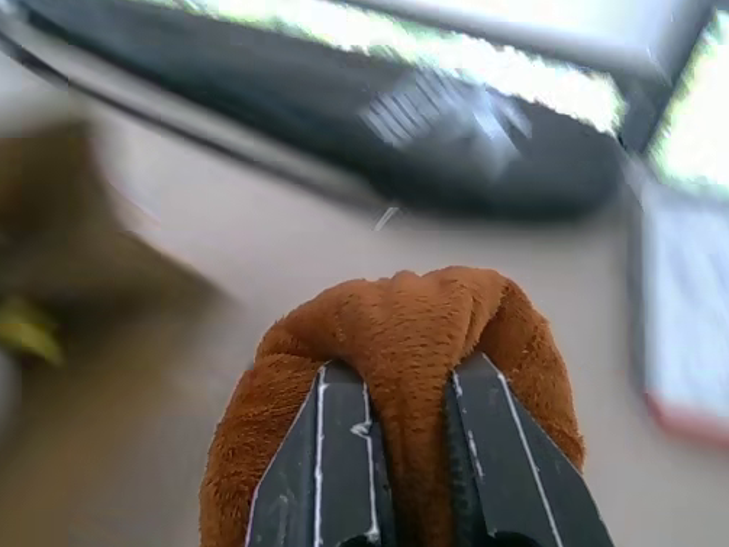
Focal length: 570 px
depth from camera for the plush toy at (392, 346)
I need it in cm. 8 cm.
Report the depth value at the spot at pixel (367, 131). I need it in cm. 46 cm.
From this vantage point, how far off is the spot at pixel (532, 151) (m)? 0.46 m.
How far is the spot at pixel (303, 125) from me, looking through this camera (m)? 0.48 m.
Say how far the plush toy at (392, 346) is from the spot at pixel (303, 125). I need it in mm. 422 mm.
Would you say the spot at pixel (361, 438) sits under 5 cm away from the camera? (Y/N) N.
